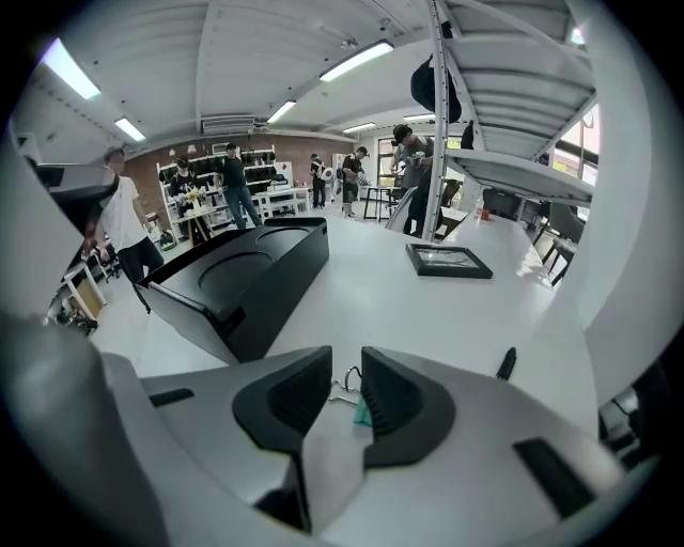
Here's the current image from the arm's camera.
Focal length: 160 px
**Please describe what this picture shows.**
A wide-angle view from a gripper shows a white table holding several objects, including a long black box-like item, with several people standing in a workshop-like room beyond it.

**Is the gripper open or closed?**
Partly open

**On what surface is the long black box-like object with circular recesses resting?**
On the white table

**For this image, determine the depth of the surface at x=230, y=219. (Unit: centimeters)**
365 cm

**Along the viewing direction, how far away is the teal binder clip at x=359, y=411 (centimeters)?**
10 cm

